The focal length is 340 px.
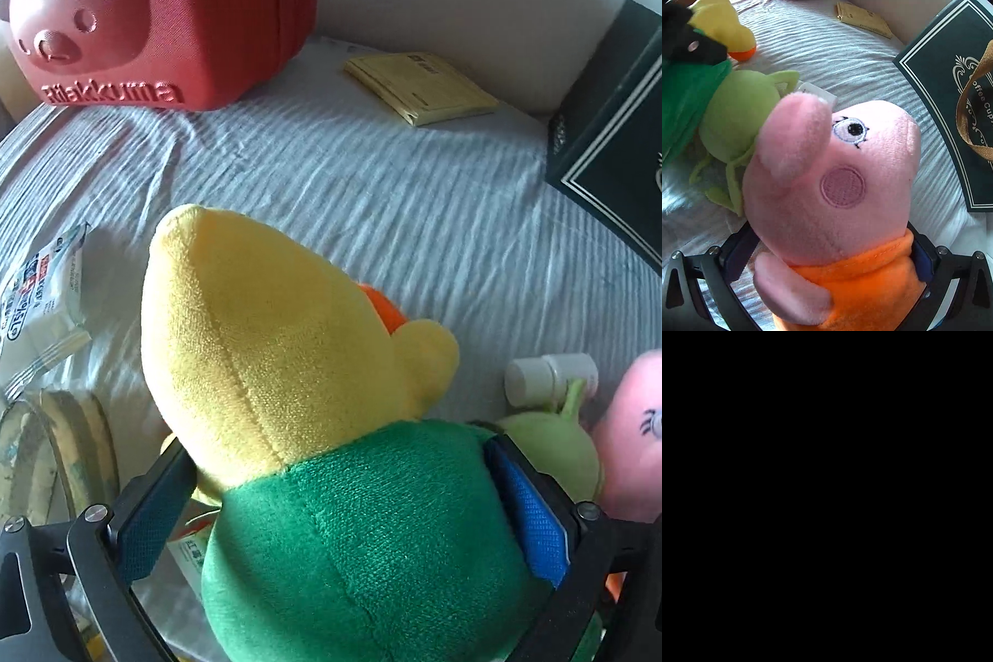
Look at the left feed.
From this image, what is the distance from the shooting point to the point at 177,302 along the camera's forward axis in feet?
0.270

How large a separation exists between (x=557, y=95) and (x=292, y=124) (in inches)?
10.15

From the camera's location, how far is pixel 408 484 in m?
0.075

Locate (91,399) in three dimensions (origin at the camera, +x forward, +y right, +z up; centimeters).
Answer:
(14.5, -12.8, -3.5)

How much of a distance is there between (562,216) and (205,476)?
0.273 meters

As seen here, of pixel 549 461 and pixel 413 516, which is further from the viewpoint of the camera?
pixel 549 461

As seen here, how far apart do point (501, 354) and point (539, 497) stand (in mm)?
112

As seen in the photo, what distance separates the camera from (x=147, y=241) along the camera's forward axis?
0.179 m

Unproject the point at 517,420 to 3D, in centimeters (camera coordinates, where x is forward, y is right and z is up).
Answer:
(11.6, 7.3, -3.5)

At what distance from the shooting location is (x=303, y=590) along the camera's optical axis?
2.41 inches

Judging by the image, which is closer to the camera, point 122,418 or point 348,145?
point 122,418

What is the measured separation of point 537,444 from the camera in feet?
0.347

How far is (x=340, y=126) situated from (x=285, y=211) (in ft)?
0.288

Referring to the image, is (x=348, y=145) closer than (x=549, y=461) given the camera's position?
No

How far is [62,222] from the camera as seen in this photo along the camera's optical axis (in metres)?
0.184

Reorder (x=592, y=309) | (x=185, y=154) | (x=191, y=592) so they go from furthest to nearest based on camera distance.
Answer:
(x=185, y=154), (x=592, y=309), (x=191, y=592)

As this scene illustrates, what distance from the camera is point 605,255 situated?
7.73 inches

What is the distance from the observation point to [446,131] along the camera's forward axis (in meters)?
0.219

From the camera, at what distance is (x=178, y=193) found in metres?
0.190

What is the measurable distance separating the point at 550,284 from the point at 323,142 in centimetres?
17.7

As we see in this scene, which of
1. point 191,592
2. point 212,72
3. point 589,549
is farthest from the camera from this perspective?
point 212,72

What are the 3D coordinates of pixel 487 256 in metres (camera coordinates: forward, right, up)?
(0.187, 0.094, 0.046)
